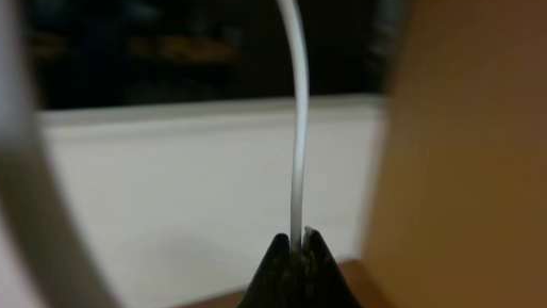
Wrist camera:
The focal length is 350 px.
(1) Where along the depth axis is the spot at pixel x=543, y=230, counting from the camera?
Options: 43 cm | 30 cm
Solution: 43 cm
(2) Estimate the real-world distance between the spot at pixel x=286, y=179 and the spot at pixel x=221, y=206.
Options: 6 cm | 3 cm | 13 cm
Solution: 13 cm
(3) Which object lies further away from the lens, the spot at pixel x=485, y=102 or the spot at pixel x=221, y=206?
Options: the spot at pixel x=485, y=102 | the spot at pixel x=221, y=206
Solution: the spot at pixel x=221, y=206
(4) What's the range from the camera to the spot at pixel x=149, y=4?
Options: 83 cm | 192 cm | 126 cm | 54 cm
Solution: 54 cm
